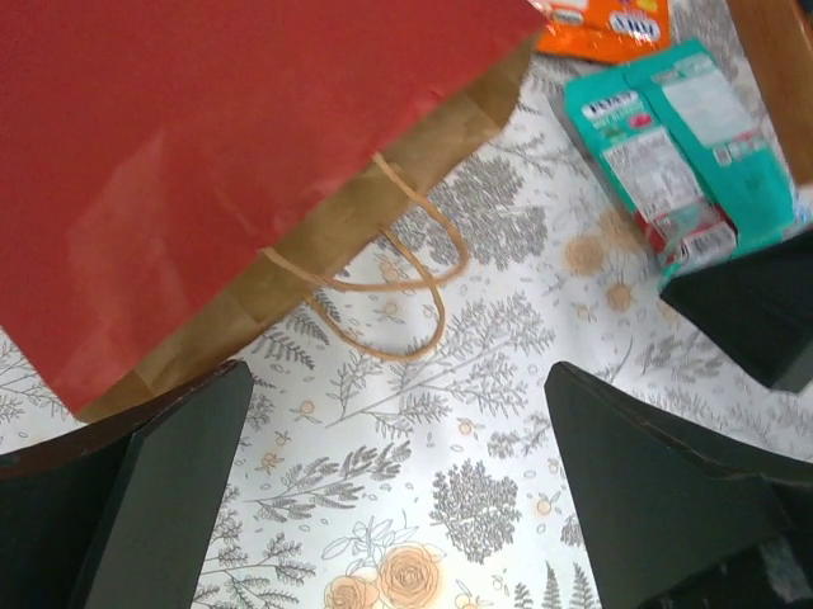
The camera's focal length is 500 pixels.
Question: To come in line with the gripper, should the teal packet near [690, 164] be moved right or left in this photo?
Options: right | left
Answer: left

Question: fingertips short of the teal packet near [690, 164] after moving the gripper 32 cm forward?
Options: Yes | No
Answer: No

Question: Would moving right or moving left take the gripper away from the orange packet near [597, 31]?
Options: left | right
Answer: left

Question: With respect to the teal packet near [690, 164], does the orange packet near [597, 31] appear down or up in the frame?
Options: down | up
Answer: up

